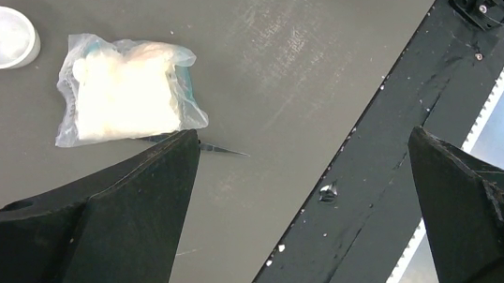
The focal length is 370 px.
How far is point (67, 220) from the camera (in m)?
0.069
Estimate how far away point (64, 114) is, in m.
0.280
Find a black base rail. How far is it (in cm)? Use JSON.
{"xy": [389, 147], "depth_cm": 37.5}
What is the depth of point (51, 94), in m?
0.294
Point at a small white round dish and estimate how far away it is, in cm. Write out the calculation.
Pixel: (12, 37)
Edges: (18, 11), (18, 67)
Size in the image = 67 − 11 = 56 px
Real size ≈ 4.0 cm
Distance from the camera = focal length × real size ÷ size in the image = 370 × 4.0 ÷ 56 = 26.4 cm
